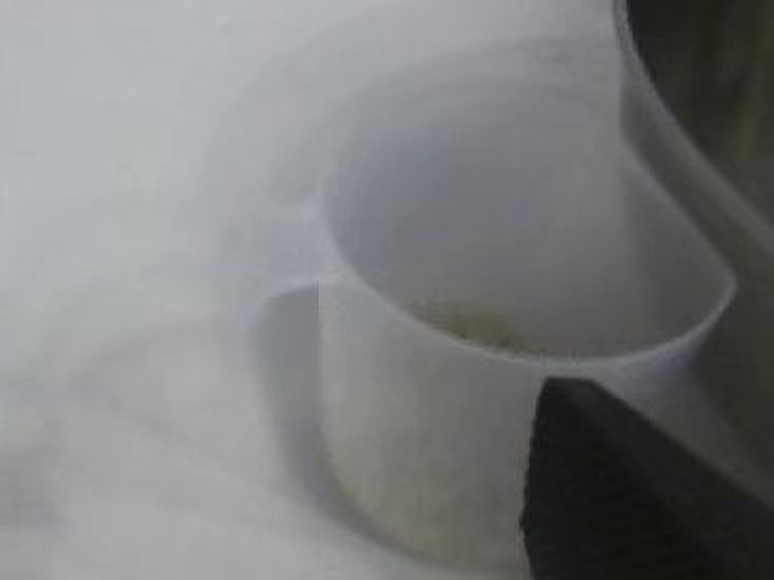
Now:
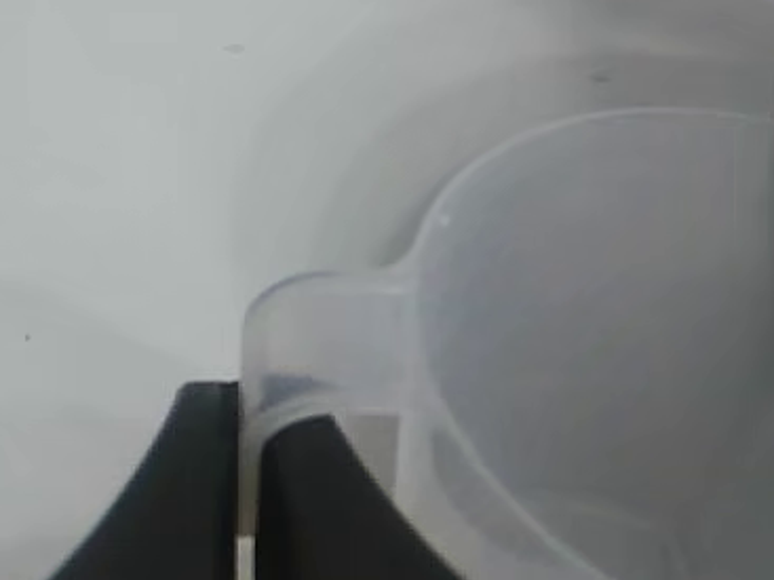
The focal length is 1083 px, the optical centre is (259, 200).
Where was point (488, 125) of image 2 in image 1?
[447, 96]
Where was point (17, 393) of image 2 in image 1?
[10, 291]
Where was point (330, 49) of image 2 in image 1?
[317, 33]
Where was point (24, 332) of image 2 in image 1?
[22, 247]
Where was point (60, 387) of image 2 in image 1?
[44, 288]
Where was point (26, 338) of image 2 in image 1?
[23, 252]
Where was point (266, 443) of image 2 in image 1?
on the gripper
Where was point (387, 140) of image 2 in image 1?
[353, 107]
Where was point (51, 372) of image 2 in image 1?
[39, 277]
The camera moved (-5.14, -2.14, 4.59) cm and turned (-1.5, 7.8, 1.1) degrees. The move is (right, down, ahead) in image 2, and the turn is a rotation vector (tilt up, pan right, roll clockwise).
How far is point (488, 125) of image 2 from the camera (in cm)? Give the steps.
Match in image 1: (447, 96)
Lens distortion: small
Without the rotation = (447, 96) rotated by (1.5, -7.8, -1.1) degrees = (296, 67)
Disparity in x = 296 - 488 = -192 px
Pixels from centre = 296 - 259 = 37 px
Depth = (focal length * move right - pixels from centre * move ahead) / disparity = (1083 * (-5.14) - 37 * 4.59) / (-192) = (-5566.62 - 169.83) / (-192) = -5736.45 / (-192) = 29.9 cm
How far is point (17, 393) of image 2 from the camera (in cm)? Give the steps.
Match in image 1: (10, 291)
Lens distortion: small
Without the rotation = (10, 291) rotated by (1.5, -7.8, -1.1) degrees = (-149, 272)
Disparity in x = -149 - 17 = -166 px
Pixels from centre = -149 - 259 = -408 px
Depth = (focal length * move right - pixels from centre * move ahead) / disparity = (1083 * (-5.14) - (-408) * 4.59) / (-166) = (-5566.62 - (-1872.72)) / (-166) = -3693.9 / (-166) = 22.3 cm
